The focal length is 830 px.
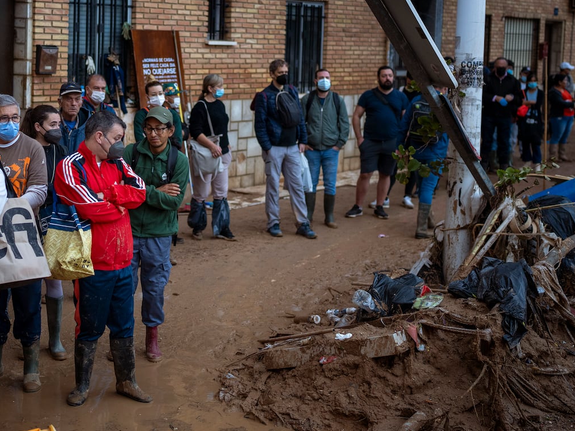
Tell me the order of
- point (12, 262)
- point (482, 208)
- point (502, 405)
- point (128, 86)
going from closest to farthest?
point (12, 262) → point (502, 405) → point (482, 208) → point (128, 86)

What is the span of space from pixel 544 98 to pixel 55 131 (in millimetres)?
11140

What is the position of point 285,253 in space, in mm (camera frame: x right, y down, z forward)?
(-20, 417, 9166)

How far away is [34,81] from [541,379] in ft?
22.9

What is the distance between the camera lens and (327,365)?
569 cm

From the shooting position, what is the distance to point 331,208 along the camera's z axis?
10422mm

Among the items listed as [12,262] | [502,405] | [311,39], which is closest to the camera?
[12,262]

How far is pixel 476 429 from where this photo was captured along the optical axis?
5346mm

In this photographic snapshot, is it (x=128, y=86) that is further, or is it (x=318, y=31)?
(x=318, y=31)

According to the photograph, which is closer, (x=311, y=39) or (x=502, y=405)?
(x=502, y=405)

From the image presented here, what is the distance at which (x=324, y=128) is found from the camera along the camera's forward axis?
32.7 feet

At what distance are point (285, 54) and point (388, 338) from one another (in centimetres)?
867

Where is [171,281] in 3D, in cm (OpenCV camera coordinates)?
(-112, 64, 802)

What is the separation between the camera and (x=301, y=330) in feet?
21.9

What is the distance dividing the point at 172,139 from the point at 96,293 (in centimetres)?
156

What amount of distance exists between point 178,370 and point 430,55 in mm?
2877

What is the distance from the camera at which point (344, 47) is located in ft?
47.9

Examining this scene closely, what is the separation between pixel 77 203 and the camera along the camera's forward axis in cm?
501

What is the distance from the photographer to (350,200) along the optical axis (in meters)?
12.5

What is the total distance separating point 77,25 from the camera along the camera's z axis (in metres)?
10.6

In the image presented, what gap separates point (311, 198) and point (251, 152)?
10.3 ft

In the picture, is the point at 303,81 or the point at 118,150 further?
the point at 303,81

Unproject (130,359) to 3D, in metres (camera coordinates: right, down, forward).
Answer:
(-1.03, 0.95, 5.45)
